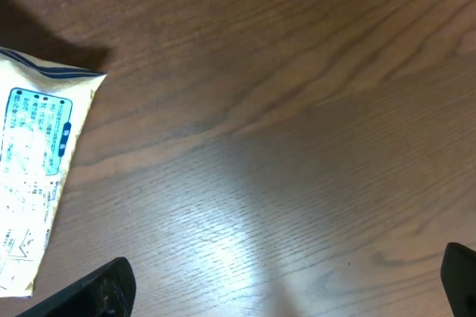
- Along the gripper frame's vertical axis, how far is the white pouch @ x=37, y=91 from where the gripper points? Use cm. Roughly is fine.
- You'd move 3 centimeters up.
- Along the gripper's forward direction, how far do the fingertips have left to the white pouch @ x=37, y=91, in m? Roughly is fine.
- 0.12 meters along the approach axis.
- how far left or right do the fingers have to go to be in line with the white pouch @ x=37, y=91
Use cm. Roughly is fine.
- About 16 centimeters to the left, I think.
